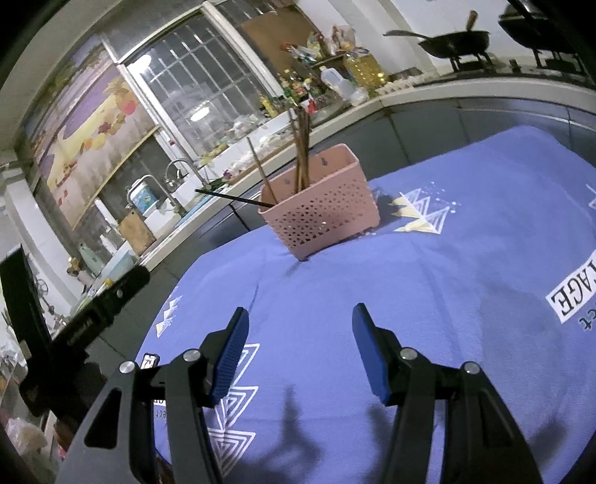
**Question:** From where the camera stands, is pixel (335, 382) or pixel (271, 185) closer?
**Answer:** Pixel (335, 382), by the look of it.

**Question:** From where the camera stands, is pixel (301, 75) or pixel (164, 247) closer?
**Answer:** Pixel (164, 247), by the look of it.

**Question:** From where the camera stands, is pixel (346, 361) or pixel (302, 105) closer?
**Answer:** Pixel (346, 361), by the look of it.

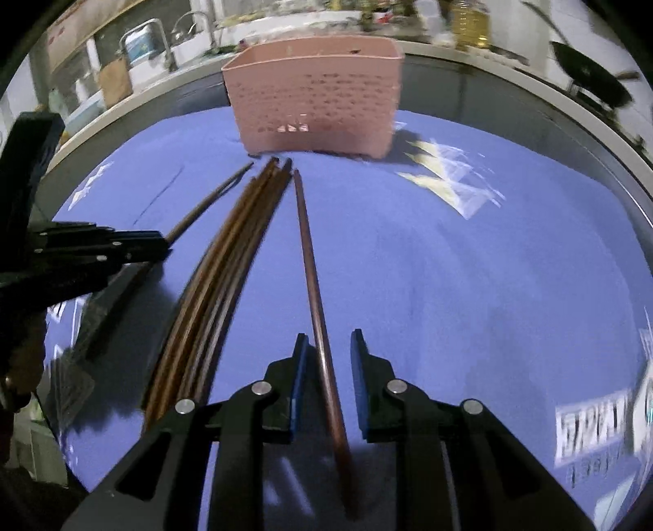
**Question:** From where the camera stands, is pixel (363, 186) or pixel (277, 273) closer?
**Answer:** Pixel (277, 273), by the look of it.

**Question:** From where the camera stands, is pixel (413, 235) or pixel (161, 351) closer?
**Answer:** Pixel (161, 351), by the look of it.

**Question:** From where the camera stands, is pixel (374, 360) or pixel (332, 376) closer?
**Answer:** Pixel (374, 360), by the look of it.

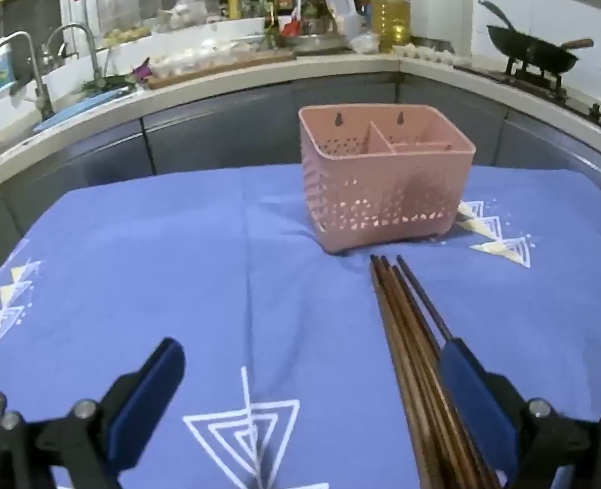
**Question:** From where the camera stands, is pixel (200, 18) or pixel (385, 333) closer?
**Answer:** Pixel (385, 333), by the look of it.

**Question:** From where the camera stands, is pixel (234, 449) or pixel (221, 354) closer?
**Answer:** Pixel (234, 449), by the look of it.

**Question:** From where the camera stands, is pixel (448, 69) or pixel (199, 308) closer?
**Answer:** Pixel (199, 308), by the look of it.

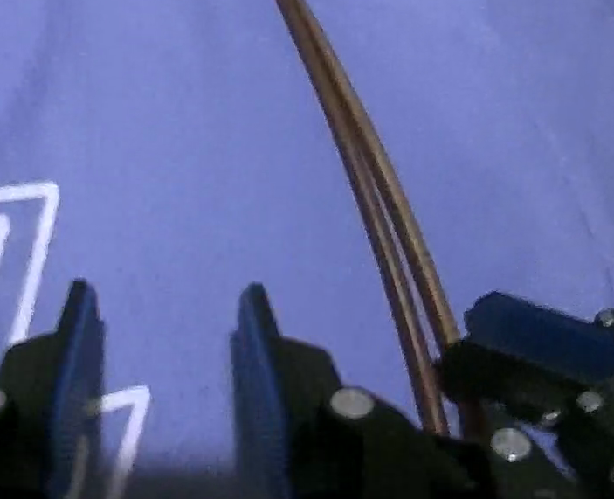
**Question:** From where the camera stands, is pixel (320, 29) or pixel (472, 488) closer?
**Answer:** Pixel (472, 488), by the look of it.

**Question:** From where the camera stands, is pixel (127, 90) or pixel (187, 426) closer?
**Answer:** Pixel (187, 426), by the look of it.

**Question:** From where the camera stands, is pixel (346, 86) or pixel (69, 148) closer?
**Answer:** Pixel (69, 148), by the look of it.

